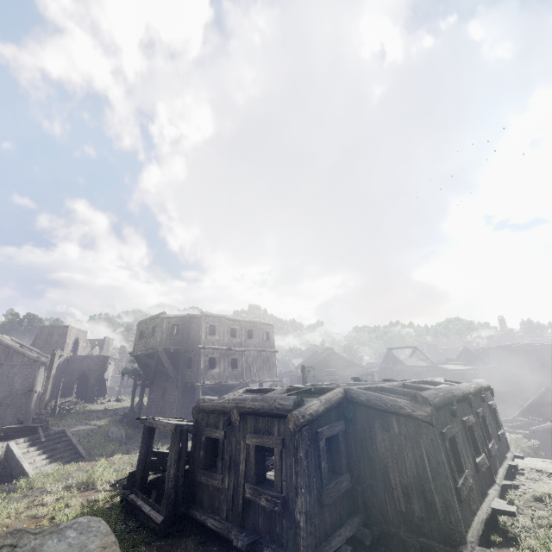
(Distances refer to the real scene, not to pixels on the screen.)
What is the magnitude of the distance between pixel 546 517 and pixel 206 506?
9.80 m

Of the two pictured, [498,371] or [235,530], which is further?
[498,371]

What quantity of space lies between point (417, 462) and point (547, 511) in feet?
18.0

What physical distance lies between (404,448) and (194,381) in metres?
18.2

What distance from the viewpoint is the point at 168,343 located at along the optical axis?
22984 mm

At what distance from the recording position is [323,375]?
33.8m

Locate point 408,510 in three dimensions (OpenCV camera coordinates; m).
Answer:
(3.15, 5.57, 6.57)

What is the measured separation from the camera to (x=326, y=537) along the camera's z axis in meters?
6.14

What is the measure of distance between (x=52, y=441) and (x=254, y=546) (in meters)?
15.9

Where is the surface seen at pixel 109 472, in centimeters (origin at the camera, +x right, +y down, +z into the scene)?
(-808, 950, 1336)

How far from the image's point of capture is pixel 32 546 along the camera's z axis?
3.75 m

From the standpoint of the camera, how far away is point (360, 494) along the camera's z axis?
287 inches

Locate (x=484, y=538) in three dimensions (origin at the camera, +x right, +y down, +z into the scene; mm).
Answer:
(5165, 6512, 6844)

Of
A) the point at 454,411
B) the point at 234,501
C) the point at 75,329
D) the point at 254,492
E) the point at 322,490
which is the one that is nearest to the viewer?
the point at 322,490

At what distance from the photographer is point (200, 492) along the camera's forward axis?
8.37 metres

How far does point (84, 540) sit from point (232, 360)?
2621 centimetres

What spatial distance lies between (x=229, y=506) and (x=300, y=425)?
329cm

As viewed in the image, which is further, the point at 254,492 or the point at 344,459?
the point at 344,459

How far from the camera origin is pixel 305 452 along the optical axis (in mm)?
6414

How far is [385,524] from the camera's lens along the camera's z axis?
22.2 ft

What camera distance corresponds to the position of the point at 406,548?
6.43 meters

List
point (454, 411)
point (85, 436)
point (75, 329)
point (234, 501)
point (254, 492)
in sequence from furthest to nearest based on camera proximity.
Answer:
point (75, 329), point (85, 436), point (454, 411), point (234, 501), point (254, 492)

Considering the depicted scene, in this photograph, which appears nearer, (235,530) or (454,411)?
(235,530)
